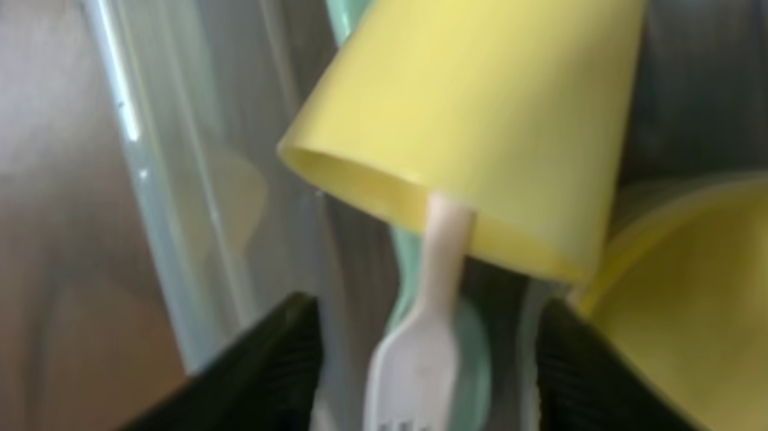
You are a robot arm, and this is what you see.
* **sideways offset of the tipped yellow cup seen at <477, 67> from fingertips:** Right 1.0 centimeters
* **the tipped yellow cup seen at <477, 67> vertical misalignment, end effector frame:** Up 3.9 centimeters
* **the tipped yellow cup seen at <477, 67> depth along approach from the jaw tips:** 2.9 centimeters
